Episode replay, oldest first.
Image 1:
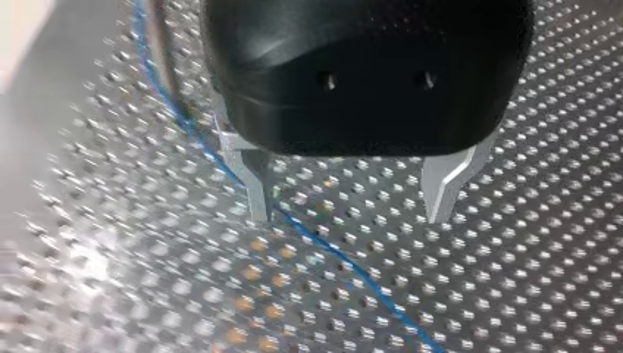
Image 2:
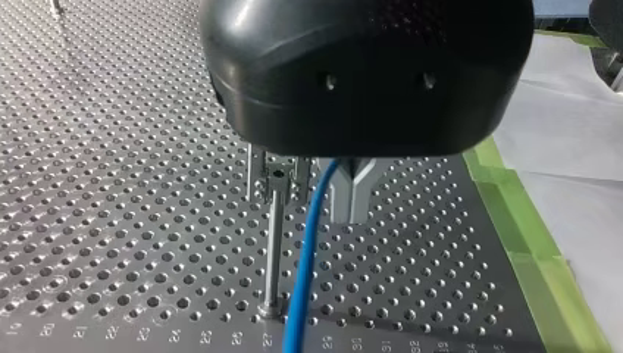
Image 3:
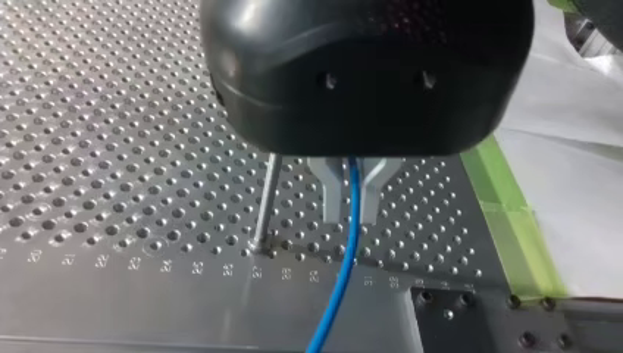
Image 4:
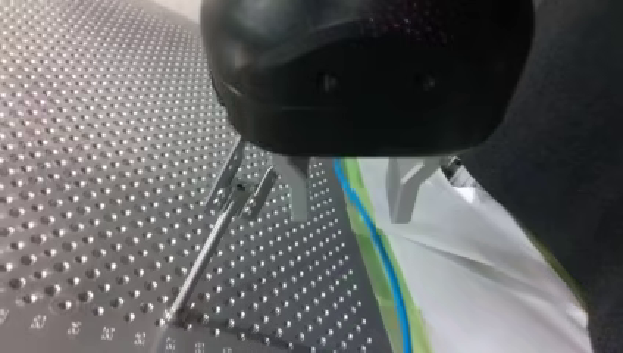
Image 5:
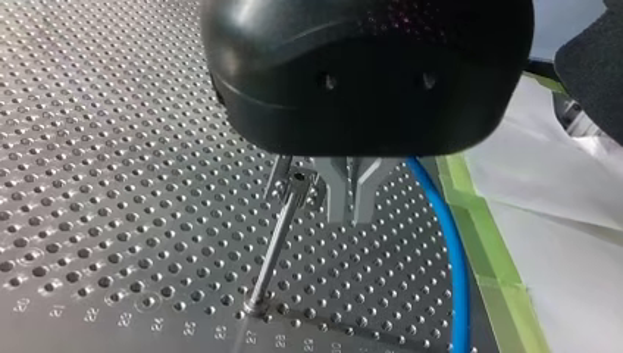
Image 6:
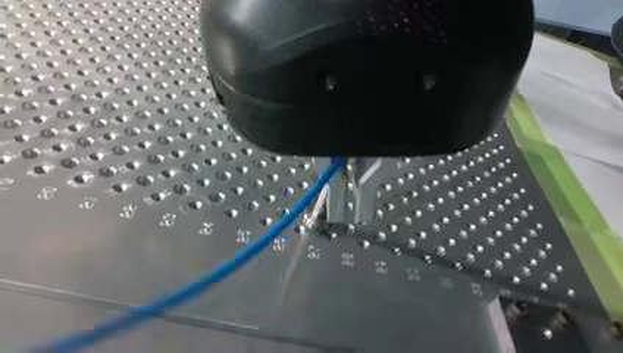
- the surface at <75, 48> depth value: 32.5 centimeters
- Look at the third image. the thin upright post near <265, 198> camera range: 28.5 centimeters
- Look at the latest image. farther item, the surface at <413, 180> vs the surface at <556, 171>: the surface at <556, 171>
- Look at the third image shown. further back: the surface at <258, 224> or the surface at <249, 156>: the surface at <249, 156>
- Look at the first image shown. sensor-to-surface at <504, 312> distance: 31.9 centimeters
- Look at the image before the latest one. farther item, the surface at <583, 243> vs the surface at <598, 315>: the surface at <583, 243>
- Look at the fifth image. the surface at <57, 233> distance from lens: 31.2 centimeters
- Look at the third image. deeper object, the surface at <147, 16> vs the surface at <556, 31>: the surface at <556, 31>
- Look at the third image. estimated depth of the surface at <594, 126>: 54.8 centimeters
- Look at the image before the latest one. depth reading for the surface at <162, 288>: 30.4 centimeters
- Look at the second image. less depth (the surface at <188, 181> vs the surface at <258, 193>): the surface at <258, 193>
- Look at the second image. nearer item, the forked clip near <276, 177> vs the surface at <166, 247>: the forked clip near <276, 177>
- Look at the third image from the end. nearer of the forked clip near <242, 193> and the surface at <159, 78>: the forked clip near <242, 193>
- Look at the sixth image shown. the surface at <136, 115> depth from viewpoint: 29.3 centimeters
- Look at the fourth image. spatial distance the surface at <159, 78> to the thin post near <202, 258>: 36.7 centimeters
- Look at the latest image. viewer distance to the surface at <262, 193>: 27.1 centimeters
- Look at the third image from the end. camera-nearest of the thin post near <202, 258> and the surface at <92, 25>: the thin post near <202, 258>
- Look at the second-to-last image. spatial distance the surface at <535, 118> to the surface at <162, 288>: 69.0 centimeters
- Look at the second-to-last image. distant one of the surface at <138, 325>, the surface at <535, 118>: the surface at <535, 118>
